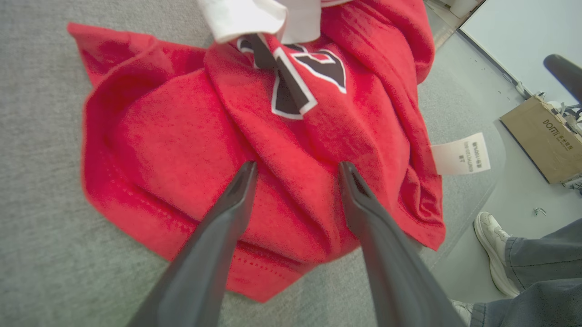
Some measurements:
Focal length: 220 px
Tell me the distance from the camera to the jersey seen at (182, 145).
9.1 cm
how far the jersey seen at (182, 145) from the spot at (189, 178)
1.4 cm
Tell me how far into the scene the spot at (405, 52) sits, measured from the camera.
15.1 cm
I want to know how far the spot at (189, 178) is from the camera.
8.9 cm
Between the spot at (376, 217) and the spot at (279, 60), which is at greater depth?
the spot at (279, 60)
Need depth of the spot at (136, 271) from the camera.
7.7 cm
distance from camera to the spot at (132, 268)?
7.7 cm
Estimate the camera's range to the spot at (332, 174).
10.1 cm
